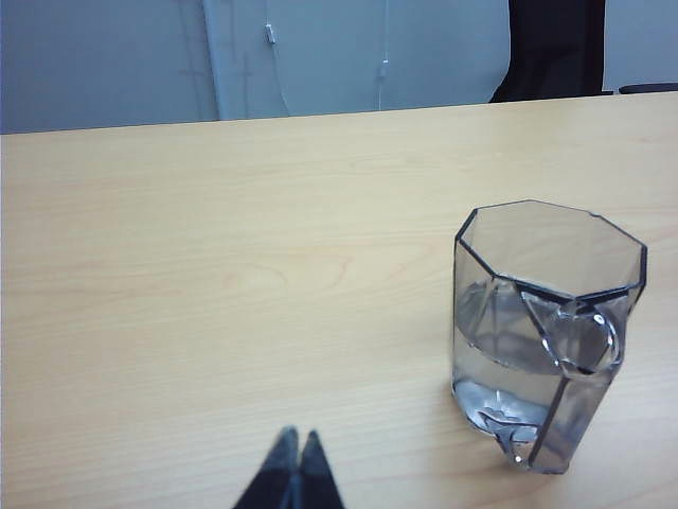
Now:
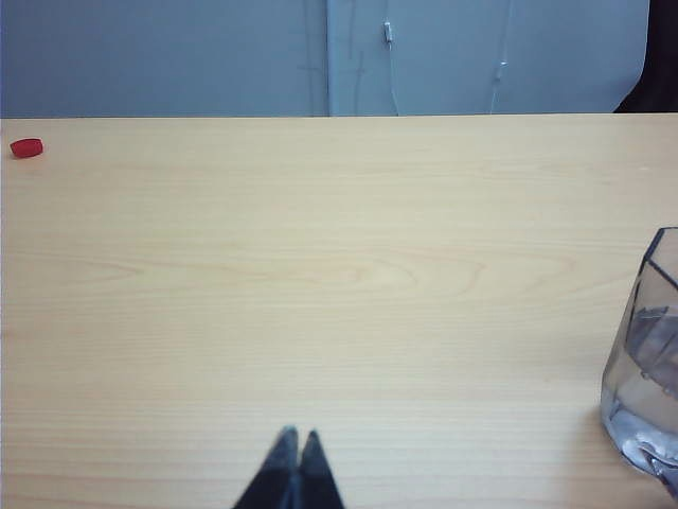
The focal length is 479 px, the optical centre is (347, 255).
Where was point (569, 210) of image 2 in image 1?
[431, 198]
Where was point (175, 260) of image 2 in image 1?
[25, 287]
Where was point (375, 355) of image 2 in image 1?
[243, 360]
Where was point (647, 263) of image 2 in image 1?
[459, 243]
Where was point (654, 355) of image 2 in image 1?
[474, 326]
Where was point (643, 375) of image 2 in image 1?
[470, 345]
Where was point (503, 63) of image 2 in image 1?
[385, 61]
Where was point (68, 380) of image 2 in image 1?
out of view
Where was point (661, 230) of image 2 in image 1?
[474, 211]
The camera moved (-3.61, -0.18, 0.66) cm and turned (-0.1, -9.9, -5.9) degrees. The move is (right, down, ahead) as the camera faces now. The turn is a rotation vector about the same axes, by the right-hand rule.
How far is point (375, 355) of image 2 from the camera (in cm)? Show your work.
Same point in image 1: (243, 360)
Lens distortion: small
Without the rotation = (243, 360) rotated by (0.1, 9.9, 5.9) degrees = (317, 350)
Disparity in x = 317 - 375 = -58 px
Pixels from centre = 317 - 347 = -30 px
Depth = (focal length · move right - pixels from centre · move ahead) / disparity = (479 · (-3.61) - (-30) · 0.66) / (-58) = (-1729.19 - (-19.8)) / (-58) = -1709.39 / (-58) = 29.5 cm
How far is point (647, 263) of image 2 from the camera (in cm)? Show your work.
Same point in image 1: (459, 243)
Lens distortion: small
Without the rotation = (459, 243) rotated by (0.1, 9.9, 5.9) degrees = (552, 258)
Disparity in x = 552 - 647 = -95 px
Pixels from centre = 552 - 347 = 205 px
Depth = (focal length · move right - pixels from centre · move ahead) / disparity = (479 · (-3.61) - 205 · 0.66) / (-95) = (-1729.19 - 135.3) / (-95) = -1864.49 / (-95) = 19.6 cm
